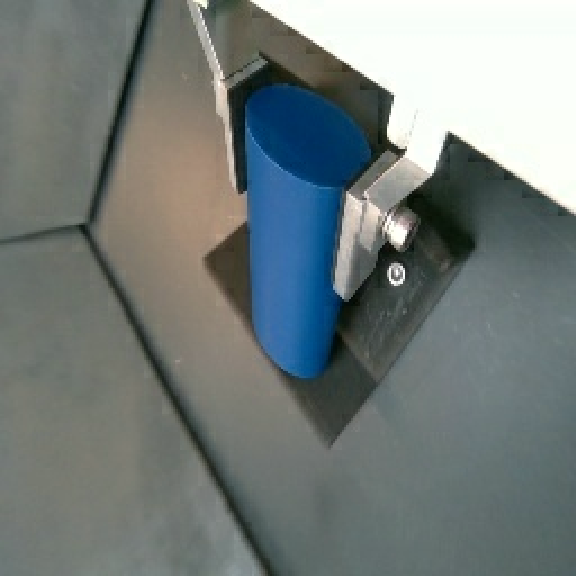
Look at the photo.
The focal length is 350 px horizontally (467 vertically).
pixel <320, 223> observed depth - 13 centimetres
pixel <181, 451> observed depth - 29 centimetres
pixel <277, 203> observed depth - 13 centimetres
pixel <374, 370> observed depth - 21 centimetres
